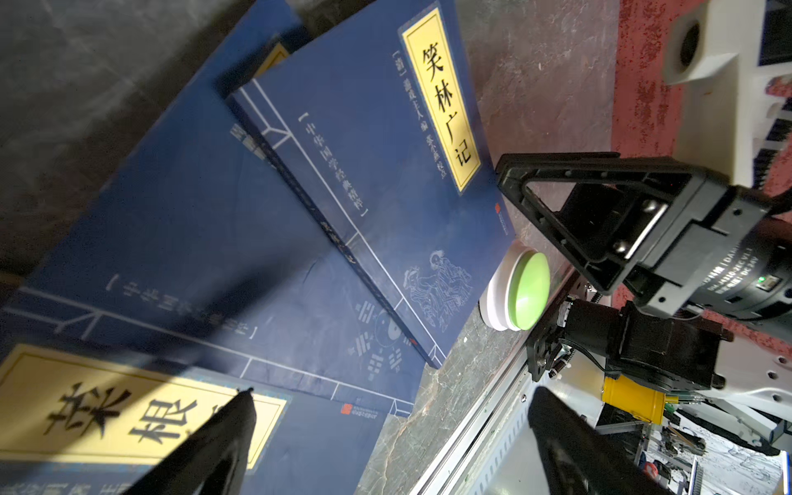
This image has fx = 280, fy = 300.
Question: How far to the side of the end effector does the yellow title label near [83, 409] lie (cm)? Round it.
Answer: 10cm to the left

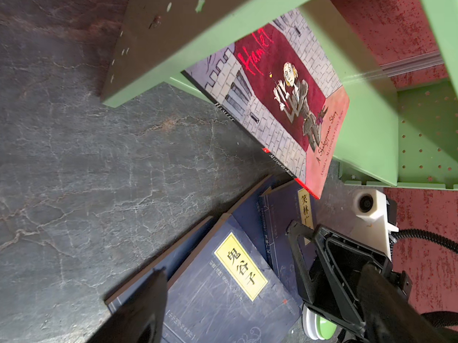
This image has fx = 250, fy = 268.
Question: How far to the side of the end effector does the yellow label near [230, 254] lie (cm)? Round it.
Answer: 4cm to the left

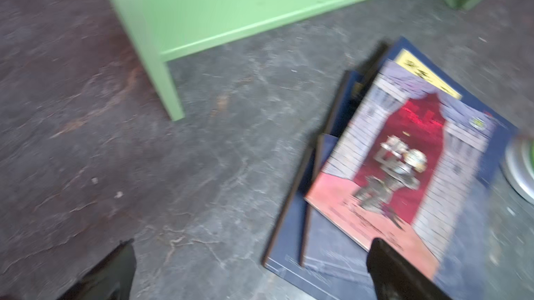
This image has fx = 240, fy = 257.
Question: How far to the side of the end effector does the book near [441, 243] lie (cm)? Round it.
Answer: 18cm to the right

